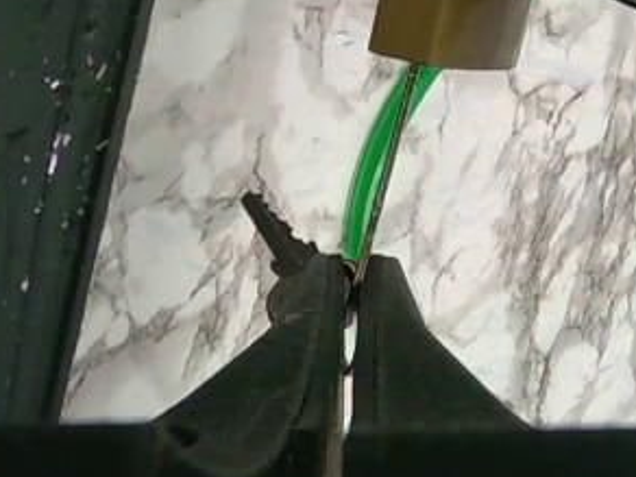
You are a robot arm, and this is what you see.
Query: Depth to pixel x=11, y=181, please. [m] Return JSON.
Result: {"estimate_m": 0.350}
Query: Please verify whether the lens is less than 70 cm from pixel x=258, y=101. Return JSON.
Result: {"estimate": true}
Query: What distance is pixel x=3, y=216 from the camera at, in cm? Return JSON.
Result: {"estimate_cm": 35.5}
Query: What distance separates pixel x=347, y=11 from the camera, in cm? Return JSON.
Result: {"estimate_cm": 37.5}
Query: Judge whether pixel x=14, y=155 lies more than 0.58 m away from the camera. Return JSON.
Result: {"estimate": false}
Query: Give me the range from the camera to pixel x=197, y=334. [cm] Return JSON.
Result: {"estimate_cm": 42.2}
